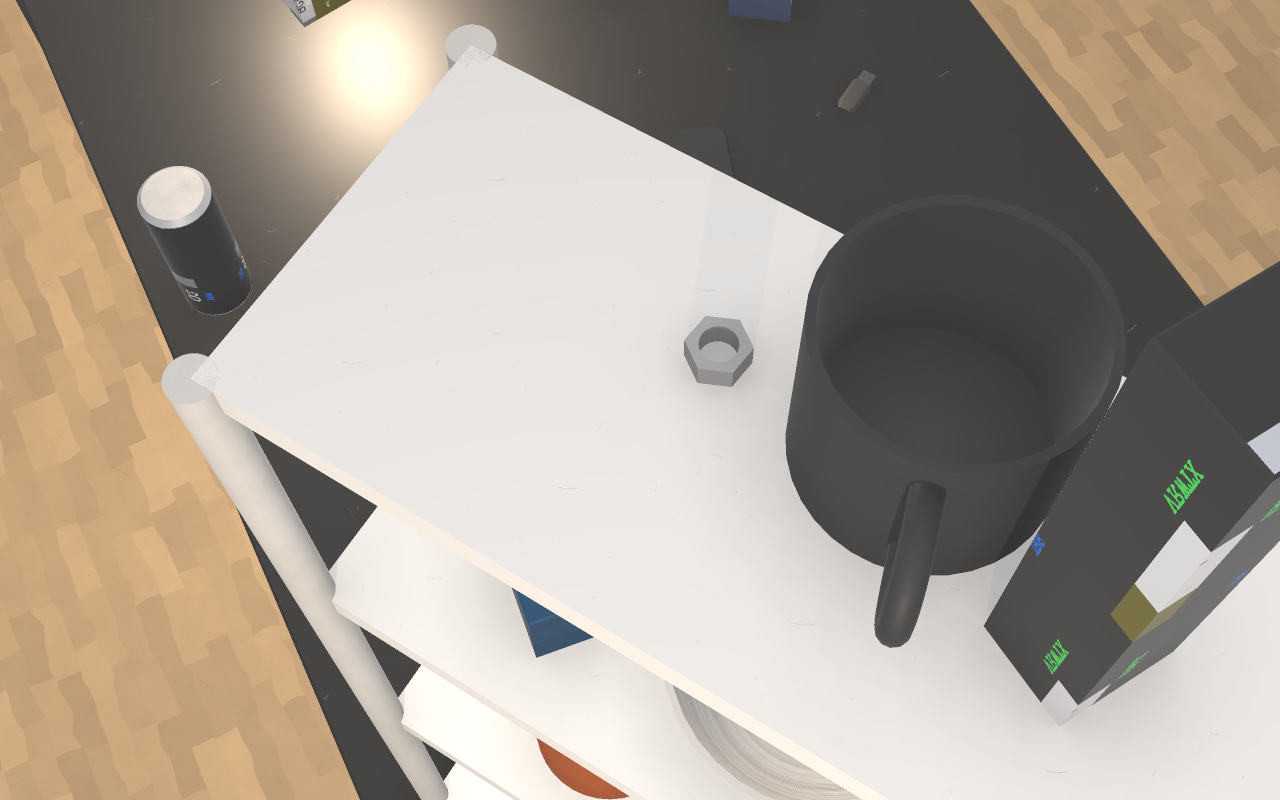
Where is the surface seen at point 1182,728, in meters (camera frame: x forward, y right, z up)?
(0.455, 0.156, -0.094)

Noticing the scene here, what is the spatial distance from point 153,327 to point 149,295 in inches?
29.65

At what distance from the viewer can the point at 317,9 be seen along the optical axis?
1357mm

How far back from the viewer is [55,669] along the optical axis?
1.775 m

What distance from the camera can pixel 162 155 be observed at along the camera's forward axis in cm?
130.7

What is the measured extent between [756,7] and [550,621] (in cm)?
83.5

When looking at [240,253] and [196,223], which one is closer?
[196,223]

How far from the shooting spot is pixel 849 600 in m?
0.473

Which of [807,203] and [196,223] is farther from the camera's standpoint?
[807,203]

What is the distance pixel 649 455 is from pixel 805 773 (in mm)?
210

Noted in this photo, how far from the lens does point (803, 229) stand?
0.532 metres

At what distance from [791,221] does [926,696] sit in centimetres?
16.7

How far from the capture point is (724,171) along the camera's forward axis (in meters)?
1.282

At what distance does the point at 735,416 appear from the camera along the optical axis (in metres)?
0.501

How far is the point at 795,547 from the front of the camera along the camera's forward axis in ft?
1.579

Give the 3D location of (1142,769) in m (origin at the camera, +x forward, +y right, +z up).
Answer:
(0.450, 0.143, -0.105)

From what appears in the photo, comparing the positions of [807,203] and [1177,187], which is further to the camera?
[1177,187]
